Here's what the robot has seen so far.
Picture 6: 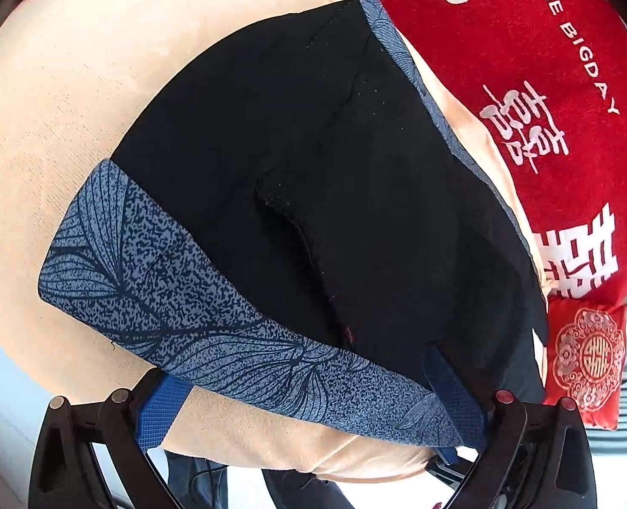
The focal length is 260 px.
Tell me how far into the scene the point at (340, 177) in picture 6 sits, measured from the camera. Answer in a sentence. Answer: Along the camera's viewing axis, the point at (340, 177) in picture 6 is 13.2 centimetres out.
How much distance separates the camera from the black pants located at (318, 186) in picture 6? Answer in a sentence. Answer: The black pants located at (318, 186) in picture 6 is at a depth of 12.2 centimetres.
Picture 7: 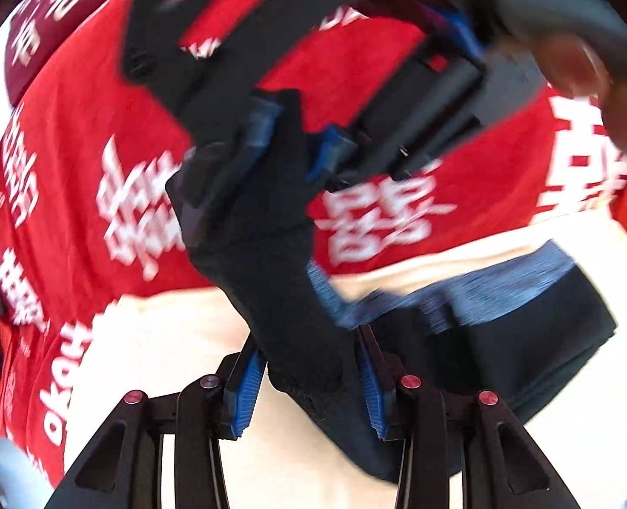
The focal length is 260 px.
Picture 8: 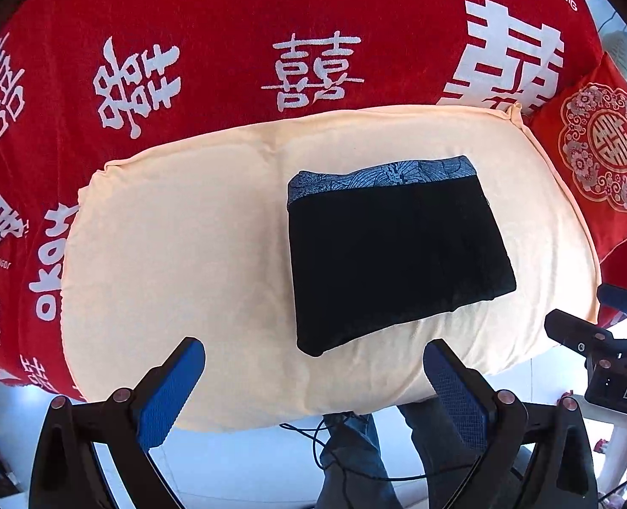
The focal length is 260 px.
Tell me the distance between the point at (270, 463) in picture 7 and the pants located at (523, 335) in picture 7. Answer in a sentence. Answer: The vector from the point at (270, 463) in picture 7 to the pants located at (523, 335) in picture 7 has a length of 30.3 centimetres.
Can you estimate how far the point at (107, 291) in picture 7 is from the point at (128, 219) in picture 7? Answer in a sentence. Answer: A straight line from the point at (128, 219) in picture 7 to the point at (107, 291) in picture 7 would be 16.3 centimetres long.
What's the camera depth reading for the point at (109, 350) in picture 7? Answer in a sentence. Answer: The camera depth at the point at (109, 350) in picture 7 is 34.0 centimetres.
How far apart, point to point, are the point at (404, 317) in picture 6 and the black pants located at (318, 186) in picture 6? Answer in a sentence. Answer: The segment joining the point at (404, 317) in picture 6 and the black pants located at (318, 186) in picture 6 has a length of 9.2 centimetres.
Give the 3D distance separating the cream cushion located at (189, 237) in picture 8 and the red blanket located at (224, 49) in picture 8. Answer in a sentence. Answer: The real-world distance between the cream cushion located at (189, 237) in picture 8 and the red blanket located at (224, 49) in picture 8 is approximately 31.8 centimetres.
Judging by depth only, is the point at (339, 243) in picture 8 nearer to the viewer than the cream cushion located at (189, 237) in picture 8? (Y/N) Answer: Y.
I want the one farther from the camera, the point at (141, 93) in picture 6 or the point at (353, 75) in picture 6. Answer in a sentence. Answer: Comparing the point at (353, 75) in picture 6 and the point at (141, 93) in picture 6, the more distant object is the point at (353, 75) in picture 6.
